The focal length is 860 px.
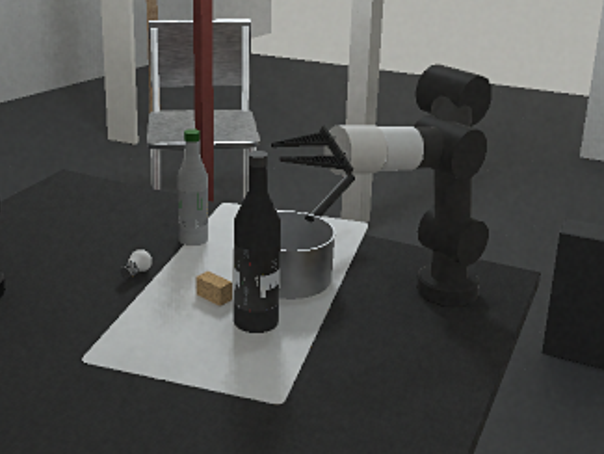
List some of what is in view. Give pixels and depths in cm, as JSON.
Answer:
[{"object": "bottle", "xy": [192, 194], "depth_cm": 166.4}, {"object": "box", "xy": [214, 289], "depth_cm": 149.9}]

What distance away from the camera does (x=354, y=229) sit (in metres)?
1.807

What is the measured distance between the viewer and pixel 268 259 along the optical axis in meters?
1.382

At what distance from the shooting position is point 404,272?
164.8 cm

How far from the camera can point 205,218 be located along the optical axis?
1.702 m

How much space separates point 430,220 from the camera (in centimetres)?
152.4

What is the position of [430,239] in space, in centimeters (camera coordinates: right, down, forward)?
(22.2, 2.0, 152.3)

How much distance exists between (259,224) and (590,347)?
1.777 m

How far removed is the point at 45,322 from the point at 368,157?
2.041ft

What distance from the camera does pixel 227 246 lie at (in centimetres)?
171.5

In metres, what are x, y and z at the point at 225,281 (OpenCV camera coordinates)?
(-0.134, 0.096, 1.509)

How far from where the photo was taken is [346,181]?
1734 mm

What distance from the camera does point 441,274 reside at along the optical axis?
1.540 meters
